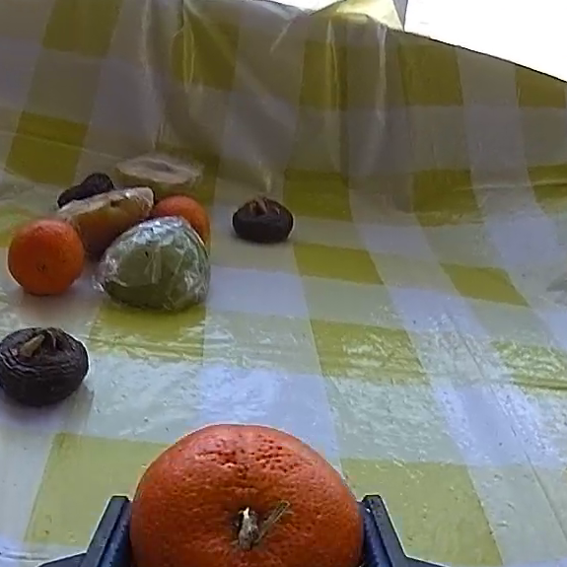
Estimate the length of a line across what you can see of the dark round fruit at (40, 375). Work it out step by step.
True size ≈ 3.2 cm
Edges: (40, 327), (40, 405)
Size in pixels = 405 − 327 = 78 px
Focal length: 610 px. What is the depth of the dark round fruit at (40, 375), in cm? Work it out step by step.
Distance from the camera = focal length × true size ÷ size in pixels = 610 × 3.2 ÷ 78 = 25.0 cm
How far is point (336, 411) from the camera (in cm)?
27.1
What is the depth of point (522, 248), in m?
0.458
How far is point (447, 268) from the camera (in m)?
0.433
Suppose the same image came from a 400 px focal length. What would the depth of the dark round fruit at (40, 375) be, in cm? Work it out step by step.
Distance from the camera = focal length × true size ÷ size in pixels = 400 × 3.2 ÷ 78 = 16.4 cm
